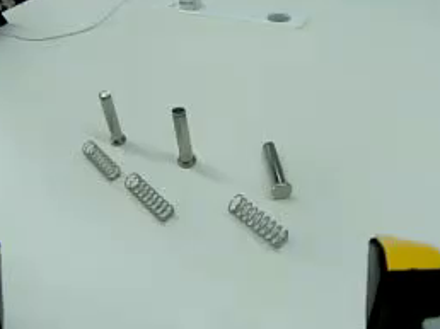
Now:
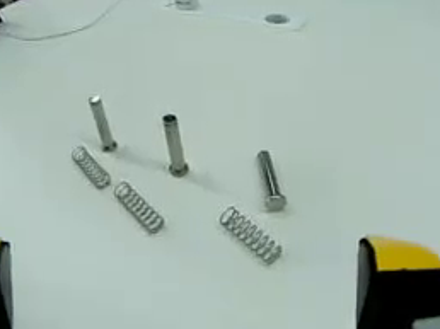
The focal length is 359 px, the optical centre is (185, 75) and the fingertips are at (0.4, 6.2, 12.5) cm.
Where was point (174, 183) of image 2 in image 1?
[183, 173]
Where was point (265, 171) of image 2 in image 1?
[270, 161]
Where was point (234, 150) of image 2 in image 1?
[240, 141]
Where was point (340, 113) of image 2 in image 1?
[341, 106]
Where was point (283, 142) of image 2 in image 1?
[287, 133]
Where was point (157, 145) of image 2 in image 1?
[166, 138]
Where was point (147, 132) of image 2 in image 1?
[154, 125]
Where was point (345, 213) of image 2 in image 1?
[348, 201]
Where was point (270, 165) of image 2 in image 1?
[275, 156]
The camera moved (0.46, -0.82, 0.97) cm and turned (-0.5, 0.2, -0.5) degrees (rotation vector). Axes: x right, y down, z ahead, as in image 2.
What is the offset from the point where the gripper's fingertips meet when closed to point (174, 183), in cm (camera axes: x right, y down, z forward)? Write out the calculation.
In image 1: (183, 173)
Lens distortion: too large to triangulate
Depth ≈ 29.4 cm
Right of the camera ≈ -0.9 cm
Down from the camera ≈ 9.1 cm
From the fingertips = (right, down, depth) - fingertips = (-0.9, 9.1, 29.4) - (0.4, 6.2, 12.5) = (-1.3, 2.9, 16.9) cm
Is that point where the fingertips would close? no
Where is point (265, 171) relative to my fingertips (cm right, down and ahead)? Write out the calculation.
In image 1: (270, 161)
Lens distortion: small
Corrected for the turn = (270, 161) rotated by (0.5, -0.2, 0.5) degrees = (268, 158)
Disparity in y = 158 - 171 = -13 px
Pixels from centre = 158 - 75 = 83 px
Depth = (focal length × move down - pixels from centre × move ahead) / disparity = (359 × (-0.82) - 83 × 0.97) / (-13) = (-294.38 - 80.51) / (-13) = -374.89 / (-13) = 28.8 cm
Right of the camera ≈ 6.6 cm
Down from the camera ≈ 8.0 cm
From the fingertips = (right, down, depth) - fingertips = (6.6, 8.0, 28.8) - (0.4, 6.2, 12.5) = (6.2, 1.8, 16.3) cm
Is that point where the fingertips would close? no
